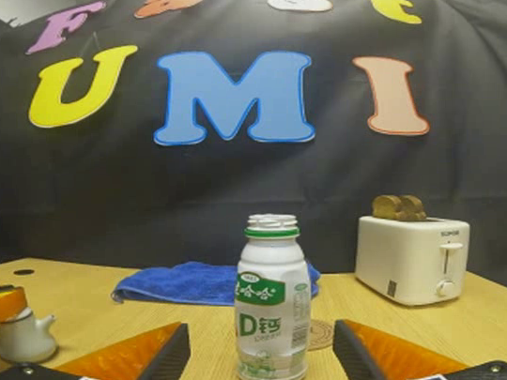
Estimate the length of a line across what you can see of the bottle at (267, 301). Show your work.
True size ≈ 5.7 cm
Edge pixels: (235, 301), (310, 301)
Size in the image = 310 - 235 = 75 px
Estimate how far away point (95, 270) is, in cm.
60.6
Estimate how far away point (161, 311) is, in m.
0.406
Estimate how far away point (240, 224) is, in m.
0.613
